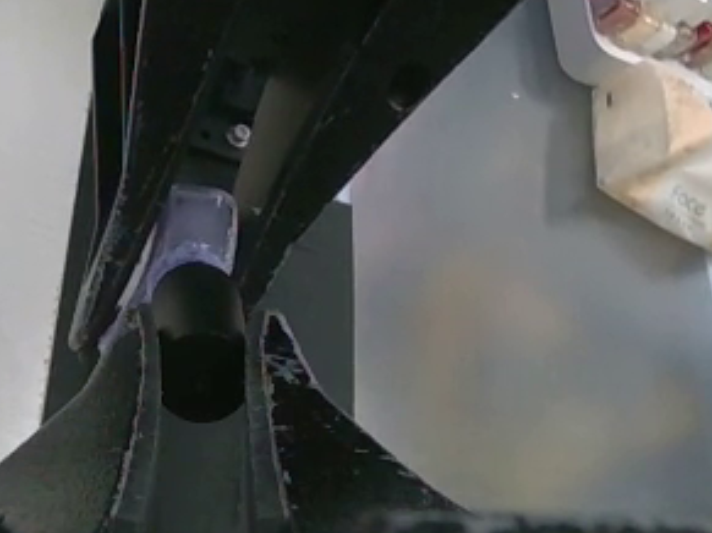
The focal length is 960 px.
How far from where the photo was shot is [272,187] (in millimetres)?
187

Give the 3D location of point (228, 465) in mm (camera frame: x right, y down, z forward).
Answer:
(-62, 96, 464)

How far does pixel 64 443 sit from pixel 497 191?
59.3 cm

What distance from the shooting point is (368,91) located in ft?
0.579

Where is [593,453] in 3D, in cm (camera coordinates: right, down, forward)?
(14.4, 11.5, 62.4)

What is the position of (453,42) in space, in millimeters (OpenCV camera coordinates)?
(17, -39, 171)

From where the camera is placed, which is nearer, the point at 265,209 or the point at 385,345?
the point at 265,209

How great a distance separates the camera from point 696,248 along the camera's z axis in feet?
2.568

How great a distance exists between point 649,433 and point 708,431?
0.207 feet

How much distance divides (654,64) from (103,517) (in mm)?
726

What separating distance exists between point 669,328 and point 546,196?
13.1 centimetres

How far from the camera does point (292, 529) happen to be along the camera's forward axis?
71 mm

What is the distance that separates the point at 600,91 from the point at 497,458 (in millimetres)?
331

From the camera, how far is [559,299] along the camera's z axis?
663mm

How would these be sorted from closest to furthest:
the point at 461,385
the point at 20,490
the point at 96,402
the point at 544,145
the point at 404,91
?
the point at 20,490 → the point at 96,402 → the point at 404,91 → the point at 461,385 → the point at 544,145

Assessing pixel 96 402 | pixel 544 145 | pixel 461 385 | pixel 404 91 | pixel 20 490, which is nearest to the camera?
pixel 20 490

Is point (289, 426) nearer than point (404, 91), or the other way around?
point (289, 426)

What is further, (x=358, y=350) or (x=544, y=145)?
(x=544, y=145)

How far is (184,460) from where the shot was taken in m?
0.452

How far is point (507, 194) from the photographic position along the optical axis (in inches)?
26.51

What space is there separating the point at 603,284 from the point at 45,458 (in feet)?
2.099

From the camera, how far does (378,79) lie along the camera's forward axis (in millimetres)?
175

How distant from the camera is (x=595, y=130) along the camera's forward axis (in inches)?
29.69
